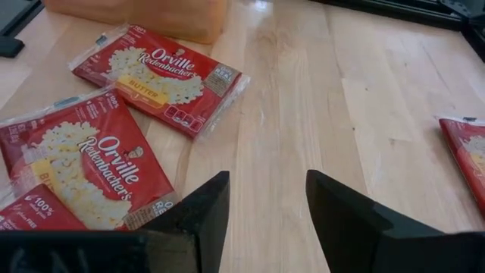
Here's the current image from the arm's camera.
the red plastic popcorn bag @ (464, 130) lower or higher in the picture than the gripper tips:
Higher.
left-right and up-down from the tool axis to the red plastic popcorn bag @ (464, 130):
269 mm right, then 44 mm down.
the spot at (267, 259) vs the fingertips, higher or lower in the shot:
Lower.
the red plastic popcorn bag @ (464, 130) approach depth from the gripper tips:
199 mm.
